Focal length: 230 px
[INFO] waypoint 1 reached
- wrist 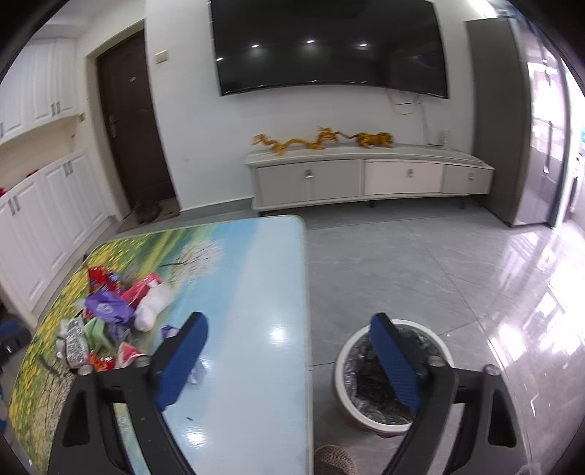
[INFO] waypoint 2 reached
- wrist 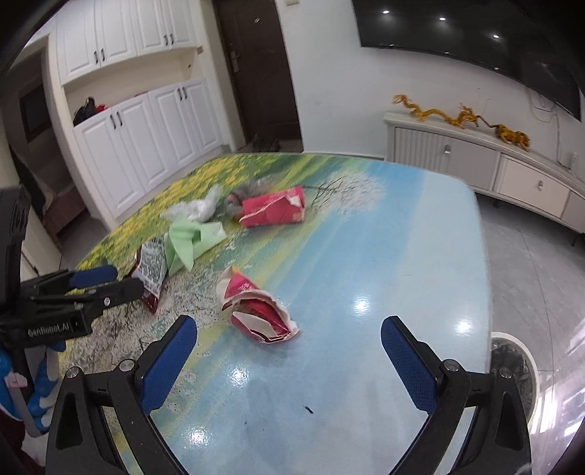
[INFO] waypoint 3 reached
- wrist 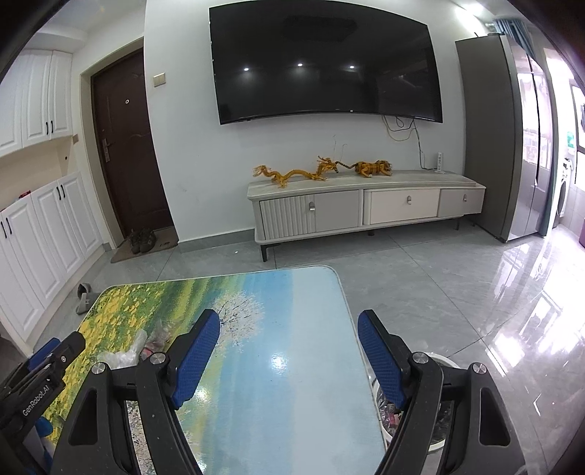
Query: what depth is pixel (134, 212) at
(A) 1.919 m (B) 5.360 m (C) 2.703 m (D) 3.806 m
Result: A
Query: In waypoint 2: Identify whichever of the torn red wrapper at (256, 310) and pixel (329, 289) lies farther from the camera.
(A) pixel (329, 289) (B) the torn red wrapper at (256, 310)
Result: A
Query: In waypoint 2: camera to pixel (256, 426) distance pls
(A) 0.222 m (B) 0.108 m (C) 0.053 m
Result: B
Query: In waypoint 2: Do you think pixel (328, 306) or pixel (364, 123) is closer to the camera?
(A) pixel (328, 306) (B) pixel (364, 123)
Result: A
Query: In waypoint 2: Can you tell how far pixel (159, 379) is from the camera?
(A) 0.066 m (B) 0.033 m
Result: A
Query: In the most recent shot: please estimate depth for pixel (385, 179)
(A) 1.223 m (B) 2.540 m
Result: A
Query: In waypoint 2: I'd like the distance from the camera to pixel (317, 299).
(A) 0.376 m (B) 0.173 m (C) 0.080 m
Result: B
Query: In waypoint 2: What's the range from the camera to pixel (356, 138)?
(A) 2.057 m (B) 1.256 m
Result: B
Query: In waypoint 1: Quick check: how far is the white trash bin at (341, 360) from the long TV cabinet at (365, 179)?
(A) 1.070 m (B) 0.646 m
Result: A
